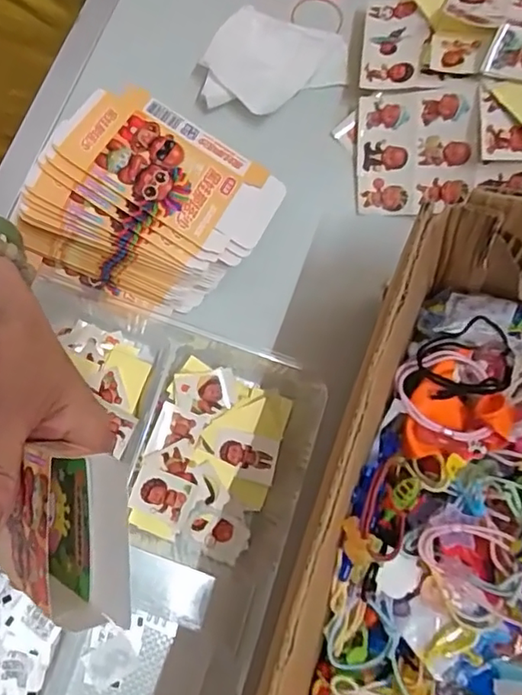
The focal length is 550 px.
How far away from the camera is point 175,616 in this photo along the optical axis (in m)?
0.336

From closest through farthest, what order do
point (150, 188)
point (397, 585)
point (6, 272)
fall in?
point (6, 272)
point (397, 585)
point (150, 188)

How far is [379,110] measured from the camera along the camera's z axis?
1.433 feet

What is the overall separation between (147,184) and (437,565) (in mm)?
273

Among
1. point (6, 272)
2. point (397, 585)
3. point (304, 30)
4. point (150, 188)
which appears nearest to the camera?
point (6, 272)

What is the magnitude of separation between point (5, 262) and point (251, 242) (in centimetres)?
16.5

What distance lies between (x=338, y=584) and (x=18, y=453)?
0.575 feet

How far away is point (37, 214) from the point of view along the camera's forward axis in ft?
1.098

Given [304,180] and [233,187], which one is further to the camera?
[304,180]

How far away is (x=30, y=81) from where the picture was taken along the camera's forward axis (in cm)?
70.1

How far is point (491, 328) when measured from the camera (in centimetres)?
34.4

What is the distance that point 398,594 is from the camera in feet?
1.032

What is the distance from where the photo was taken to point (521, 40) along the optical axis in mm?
396

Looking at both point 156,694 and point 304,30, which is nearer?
point 156,694

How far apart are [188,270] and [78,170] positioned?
3.80 inches

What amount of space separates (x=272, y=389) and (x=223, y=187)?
0.471ft

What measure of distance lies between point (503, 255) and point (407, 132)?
0.155 metres

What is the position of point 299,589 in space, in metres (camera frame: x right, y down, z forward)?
(0.012, 0.104, 0.257)

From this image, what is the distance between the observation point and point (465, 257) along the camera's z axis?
338 millimetres

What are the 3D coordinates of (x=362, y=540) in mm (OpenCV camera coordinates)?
(43, 90, 283)

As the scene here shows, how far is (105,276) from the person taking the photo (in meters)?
0.376

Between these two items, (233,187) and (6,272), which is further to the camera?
(233,187)

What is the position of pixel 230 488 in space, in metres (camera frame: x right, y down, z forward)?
(-0.026, 0.091, 0.373)
